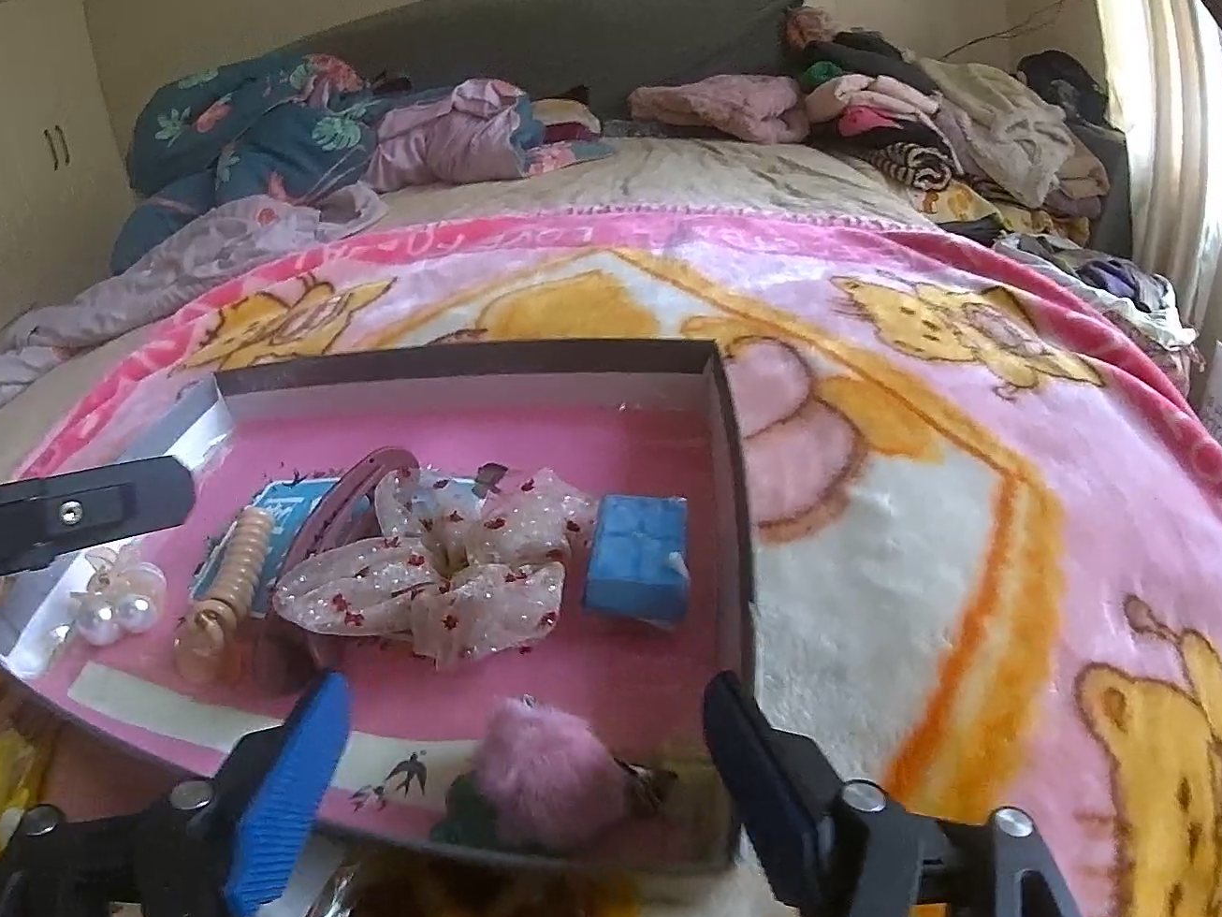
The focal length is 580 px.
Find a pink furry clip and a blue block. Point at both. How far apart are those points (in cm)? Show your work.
Pink furry clip: pixel (549, 777), depth ~ 11.8 cm
Blue block: pixel (637, 565), depth ~ 16.7 cm
Gap across the image ~ 5.2 cm
Depth gap = 16.7 - 11.8 = 4.9 cm
Distance = sqrt(gap across the image**2 + depth gap**2) = sqrt(5.2**2 + 4.9**2) = 7.1 cm
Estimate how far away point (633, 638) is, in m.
0.180
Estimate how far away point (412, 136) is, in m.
1.000
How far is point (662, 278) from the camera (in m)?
0.415
